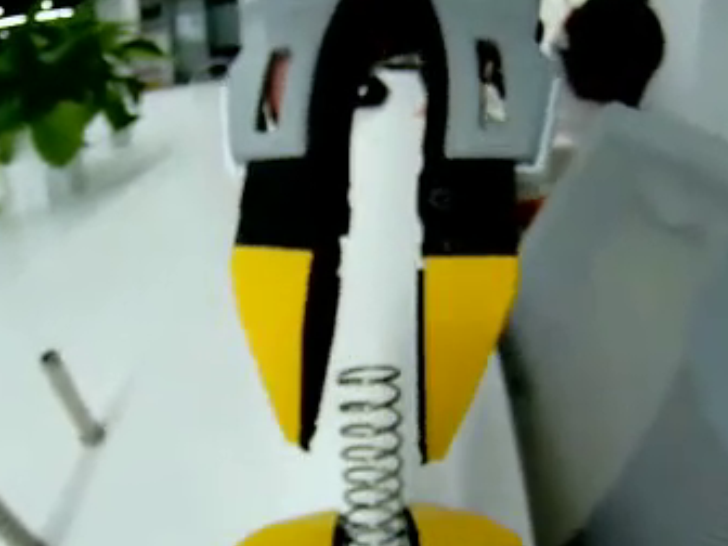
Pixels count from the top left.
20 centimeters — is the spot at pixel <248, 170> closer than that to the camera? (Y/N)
Y

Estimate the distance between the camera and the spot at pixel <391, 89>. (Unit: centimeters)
Roughly 115.0 centimeters

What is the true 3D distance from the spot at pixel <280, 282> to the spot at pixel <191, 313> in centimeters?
Roughly 23.2 centimeters

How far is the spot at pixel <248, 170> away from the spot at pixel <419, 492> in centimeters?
Roughly 15.3 centimeters

